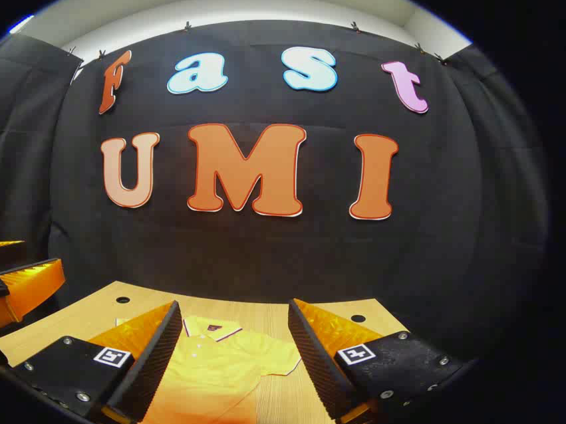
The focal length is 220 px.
Operator: Can you tell how far the wooden table at column 96, row 312 is from the camera?
[A] 83.4 cm
[B] 38.4 cm
[C] 393.9 cm
[D] 181.3 cm
Robot: B
Operator: How far is the point at column 130, row 141 from where the picture was taken?
[A] 26.6 cm
[B] 12.1 cm
[C] 58.2 cm
Robot: C
Operator: The point at column 296, row 350 — depth?
[A] 71.4 cm
[B] 119.8 cm
[C] 42.5 cm
Robot: C
Operator: what is distance of the point at column 340, row 299 to the camera
[A] 71.9 cm
[B] 49.4 cm
Robot: A
Operator: Is the point at column 271, row 213 at less than 120 cm from the camera?
[A] Yes
[B] No
Robot: A
Operator: What's the distance from my viewpoint to the point at column 245, row 220?
[A] 63.2 cm
[B] 40.4 cm
Robot: A
Operator: Based on this photo, what's the distance between the point at column 312, row 103 and the wooden table at column 96, row 312?
[A] 101.4 cm
[B] 500.8 cm
[C] 294.1 cm
[D] 172.7 cm
Robot: A
